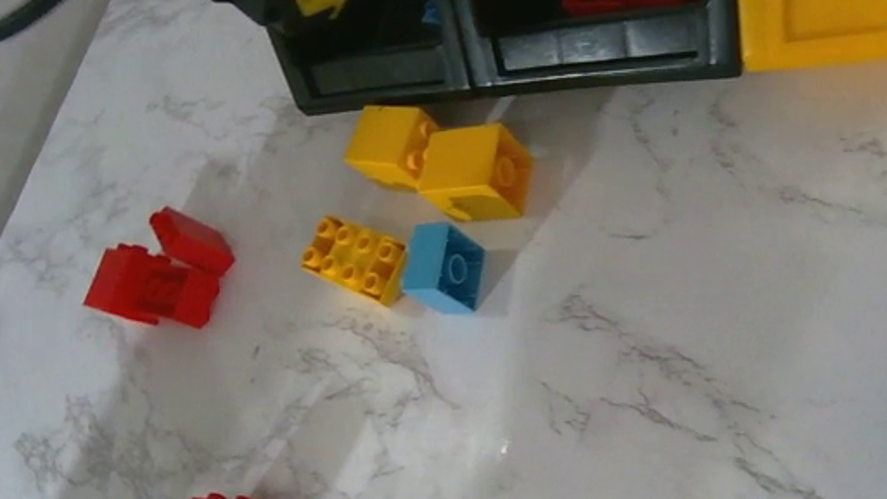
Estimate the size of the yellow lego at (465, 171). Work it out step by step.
Physical size ≈ 5.0 cm
Edges: (424, 171), (531, 171)
Size in the image = 531 - 424 = 107 px
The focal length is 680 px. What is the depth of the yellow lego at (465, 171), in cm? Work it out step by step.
Depth = focal length × physical size / size in the image = 680 × 5.0 / 107 = 31.8 cm
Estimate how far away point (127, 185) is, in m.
0.499
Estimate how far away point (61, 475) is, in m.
0.422
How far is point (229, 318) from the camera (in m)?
0.394
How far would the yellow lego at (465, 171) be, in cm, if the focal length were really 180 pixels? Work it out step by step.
Depth = focal length × physical size / size in the image = 180 × 5.0 / 107 = 8.4 cm
